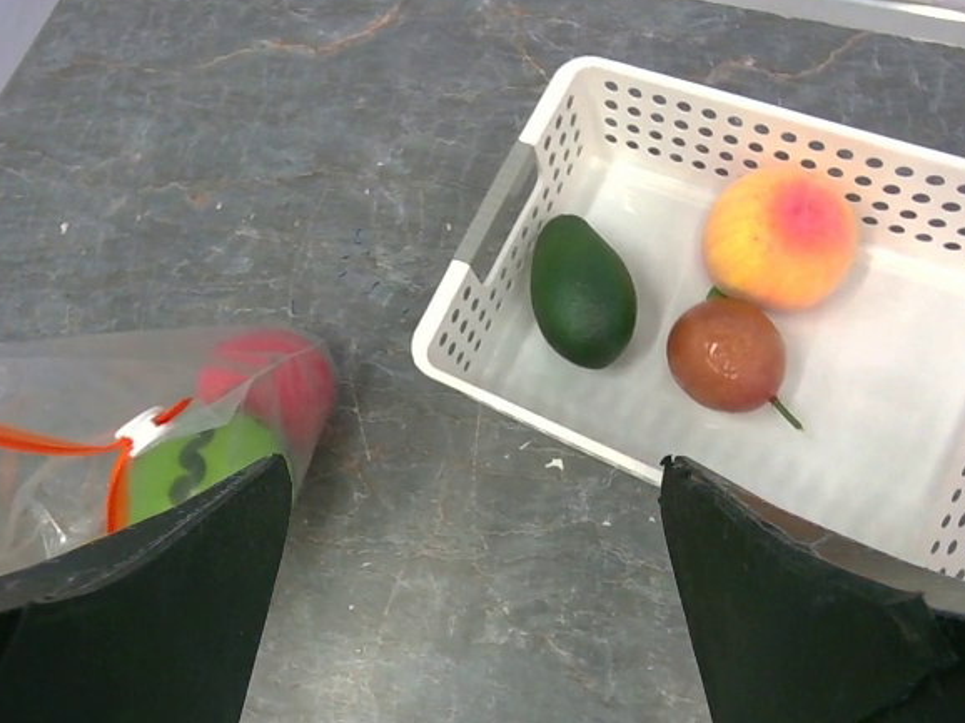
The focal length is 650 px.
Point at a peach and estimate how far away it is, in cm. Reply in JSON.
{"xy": [783, 229], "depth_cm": 33.6}
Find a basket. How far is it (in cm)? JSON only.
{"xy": [899, 388], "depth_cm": 36.9}
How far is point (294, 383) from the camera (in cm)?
36.8
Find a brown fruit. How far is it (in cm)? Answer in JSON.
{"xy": [723, 346], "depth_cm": 34.4}
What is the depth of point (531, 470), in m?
0.402
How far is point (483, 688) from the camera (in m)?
0.375
